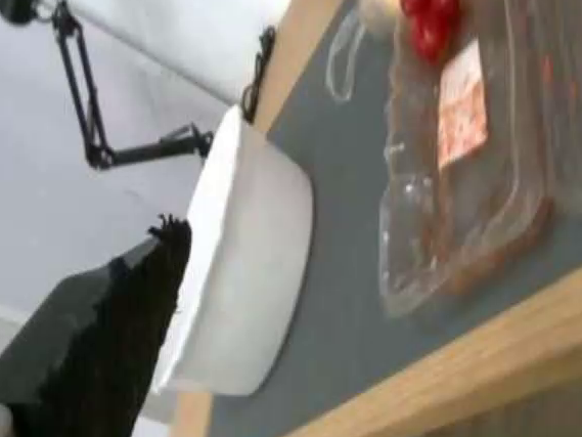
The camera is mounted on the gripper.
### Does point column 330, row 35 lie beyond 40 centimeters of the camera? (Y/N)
Y.

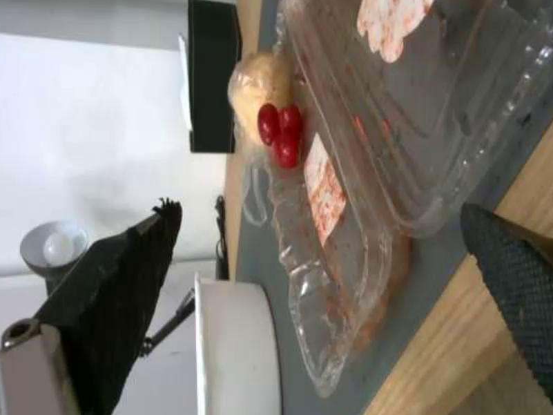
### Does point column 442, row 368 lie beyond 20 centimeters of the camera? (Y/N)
N.

